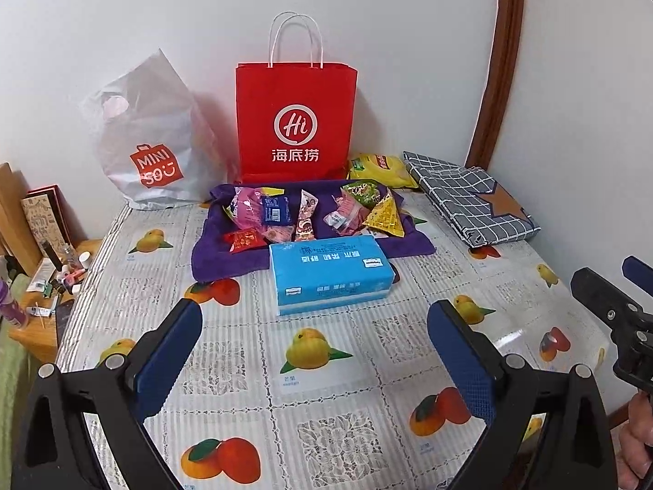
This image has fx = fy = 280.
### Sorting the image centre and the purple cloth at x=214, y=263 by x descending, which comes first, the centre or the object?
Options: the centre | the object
the centre

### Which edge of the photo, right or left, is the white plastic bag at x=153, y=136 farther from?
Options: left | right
right

